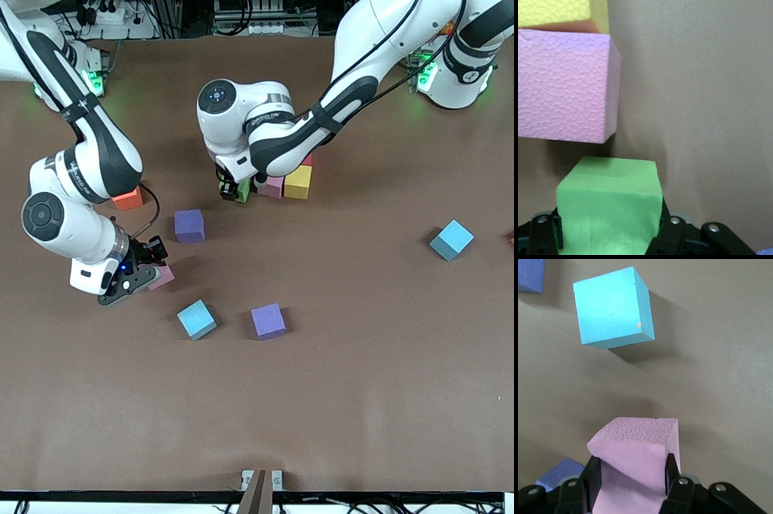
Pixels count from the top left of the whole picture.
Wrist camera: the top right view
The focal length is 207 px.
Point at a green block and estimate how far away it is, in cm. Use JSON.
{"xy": [609, 204], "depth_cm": 11.3}
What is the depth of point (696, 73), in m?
0.165
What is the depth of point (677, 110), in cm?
16.9
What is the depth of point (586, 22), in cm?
11.0
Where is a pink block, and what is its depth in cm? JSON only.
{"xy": [558, 85], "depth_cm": 11.5}
